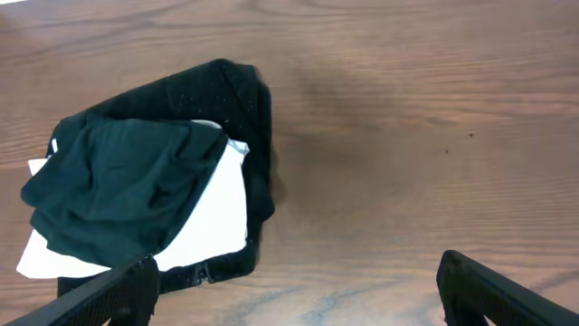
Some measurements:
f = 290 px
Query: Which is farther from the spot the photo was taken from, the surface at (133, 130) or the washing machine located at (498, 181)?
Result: The camera can't see the washing machine from here.
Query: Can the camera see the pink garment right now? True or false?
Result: False
Query: Locate a black garment with one point.
Result: (237, 100)
